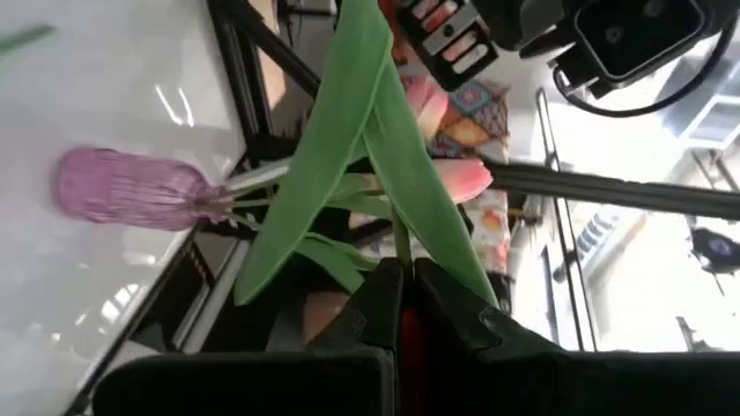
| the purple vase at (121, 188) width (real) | 0.057m. |
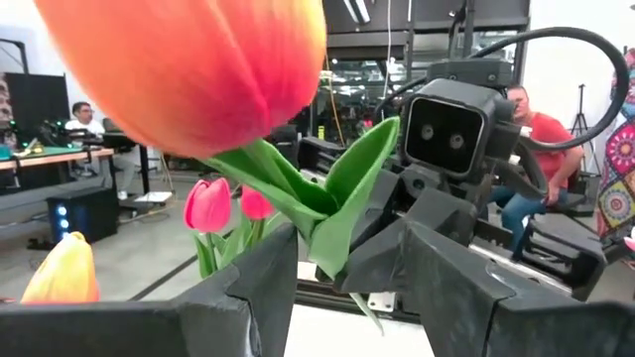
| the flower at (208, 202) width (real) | 0.034m. |
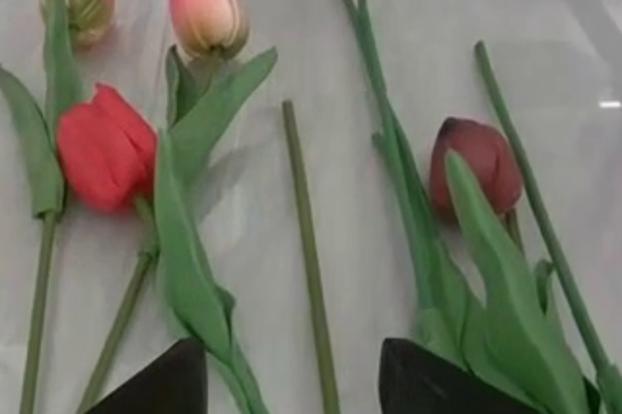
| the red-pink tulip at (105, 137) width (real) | 0.037m. |
